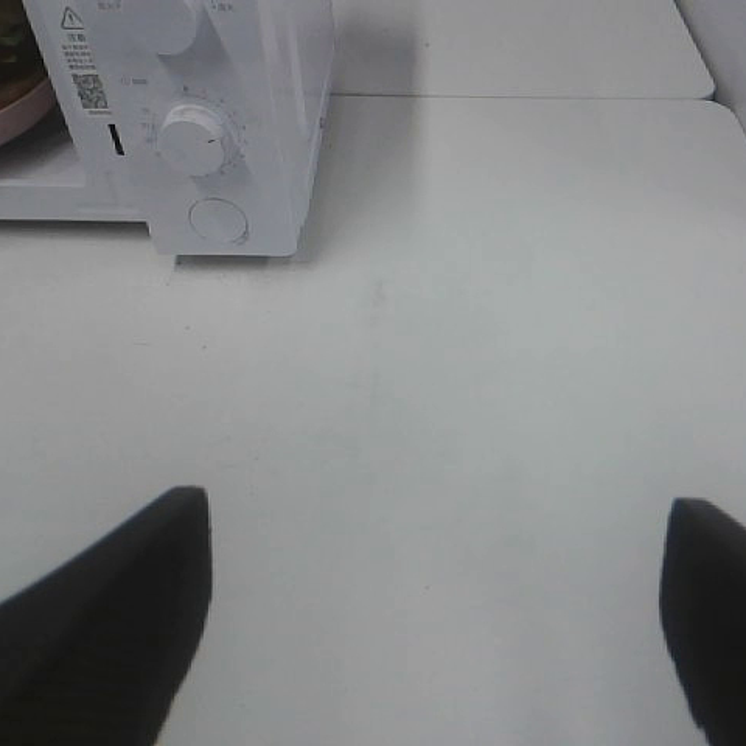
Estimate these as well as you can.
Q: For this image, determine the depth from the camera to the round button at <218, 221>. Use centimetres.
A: I'd estimate 48.8 cm.
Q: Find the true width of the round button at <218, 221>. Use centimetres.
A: About 3.5 cm across.
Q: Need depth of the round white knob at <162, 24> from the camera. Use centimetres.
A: I'd estimate 38.4 cm.
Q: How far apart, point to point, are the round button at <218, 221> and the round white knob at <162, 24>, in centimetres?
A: That's roughly 13.1 cm.
